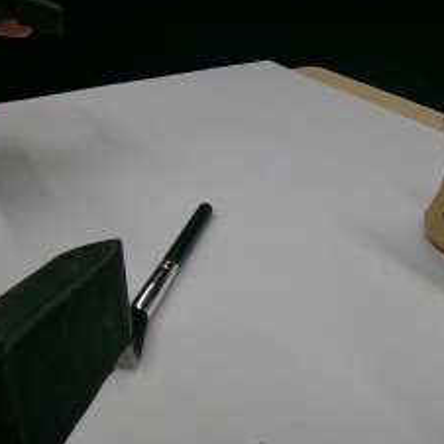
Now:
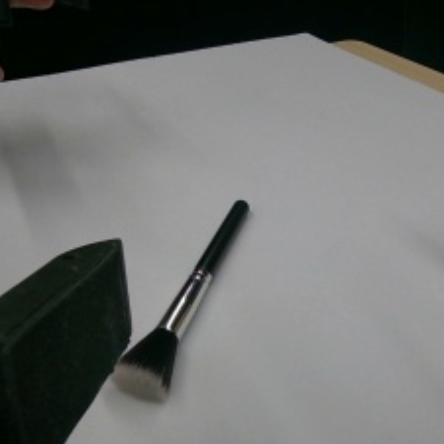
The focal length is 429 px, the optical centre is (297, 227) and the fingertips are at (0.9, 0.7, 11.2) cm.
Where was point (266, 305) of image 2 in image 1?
[227, 289]
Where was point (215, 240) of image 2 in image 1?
[181, 237]
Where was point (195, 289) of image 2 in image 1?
[163, 276]
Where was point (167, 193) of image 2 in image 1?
[138, 200]
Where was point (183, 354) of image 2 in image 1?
[153, 330]
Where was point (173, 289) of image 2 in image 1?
[143, 277]
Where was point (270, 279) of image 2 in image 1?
[230, 268]
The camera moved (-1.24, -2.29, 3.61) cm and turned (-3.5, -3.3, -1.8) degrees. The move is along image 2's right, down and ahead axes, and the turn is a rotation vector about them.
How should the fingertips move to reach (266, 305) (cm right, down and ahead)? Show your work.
Match in image 1: (227, 289)
Lens distortion: small
Without the rotation = (227, 289) rotated by (3.5, 3.3, 1.8) degrees = (251, 260)
Parallax in y = 260 - 305 = -45 px
Pixels from centre = 260 - 227 = 33 px
Depth = (focal length * move down - pixels from centre * move ahead) / parallax = (429 * (-2.29) - 33 * 3.61) / (-45) = (-982.41 - 119.13) / (-45) = -1101.54 / (-45) = 24.5 cm
Right of the camera = (x - centre x) * depth / focal length = (266 - 297) * 24.5 / 429 = -1.8 cm
Down from the camera = (y - centre y) * depth / focal length = (305 - 227) * 24.5 / 429 = 4.5 cm
Offset = (right, down, depth) - fingertips = (-1.8, 4.5, 24.5) - (0.9, 0.7, 11.2) = (-2.7, 3.8, 13.3) cm
Would closing now pinch that exact spot? no
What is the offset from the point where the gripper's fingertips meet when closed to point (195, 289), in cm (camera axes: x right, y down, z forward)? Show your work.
Match in image 1: (163, 276)
Lens distortion: small
Without the rotation = (163, 276) rotated by (3.5, 3.3, 1.8) degrees = (189, 245)
Parallax in y = 245 - 289 = -44 px
Pixels from centre = 245 - 227 = 18 px
Depth = (focal length * move down - pixels from centre * move ahead) / parallax = (429 * (-2.29) - 18 * 3.61) / (-44) = (-982.41 - 64.98) / (-44) = -1047.39 / (-44) = 23.8 cm
Right of the camera = (x - centre x) * depth / focal length = (195 - 297) * 23.8 / 429 = -5.7 cm
Down from the camera = (y - centre y) * depth / focal length = (289 - 227) * 23.8 / 429 = 3.4 cm
Offset = (right, down, depth) - fingertips = (-5.7, 3.4, 23.8) - (0.9, 0.7, 11.2) = (-6.6, 2.7, 12.6) cm
Would closing now pinch that exact spot? no
